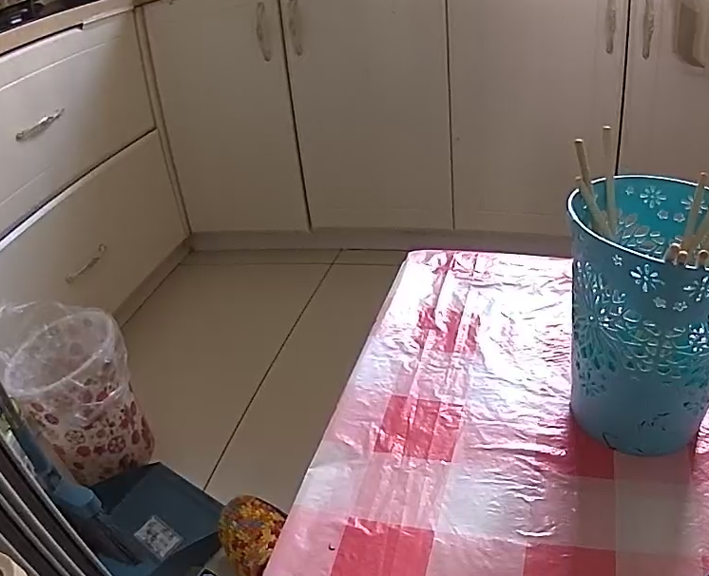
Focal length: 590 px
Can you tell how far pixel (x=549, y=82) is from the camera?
about 115.0 centimeters
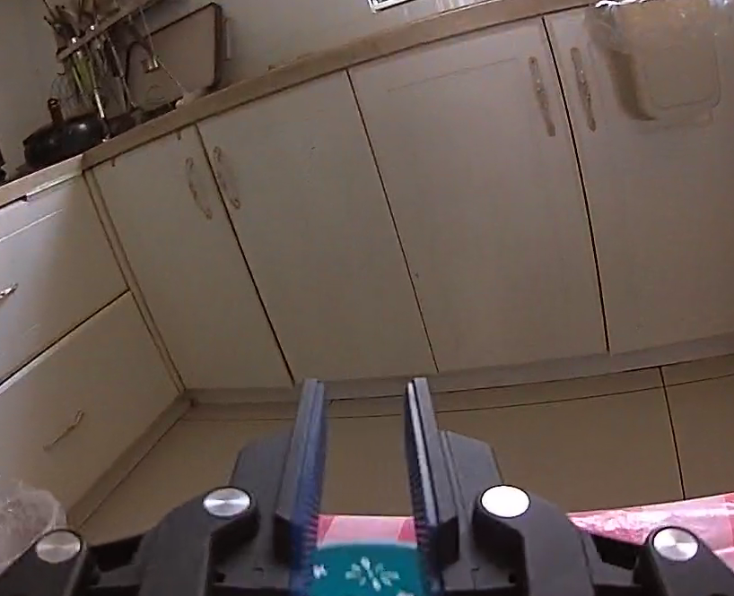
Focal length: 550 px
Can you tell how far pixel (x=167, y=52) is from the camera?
about 151.9 centimeters
